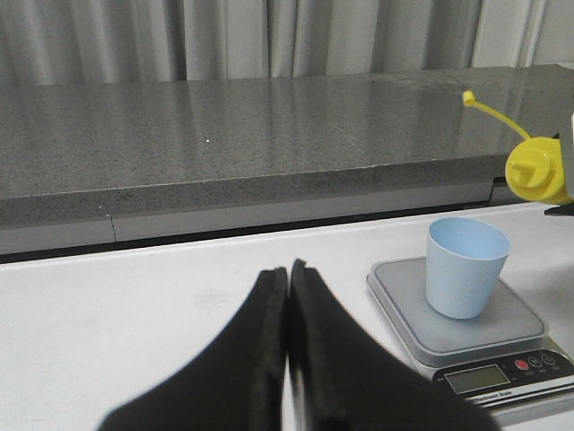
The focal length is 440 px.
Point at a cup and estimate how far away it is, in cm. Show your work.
Position in the image: (467, 249)
Edges: (444, 314), (475, 220)
Size in the image = √((475 − 444)² + (314 − 220)²) = 99 px
True size ≈ 10.0 cm
Depth = focal length × true size / size in the image = 440 × 10.0 / 99 = 44.4 cm
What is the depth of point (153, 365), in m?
0.44
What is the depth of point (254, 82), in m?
1.14
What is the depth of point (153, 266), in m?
0.58
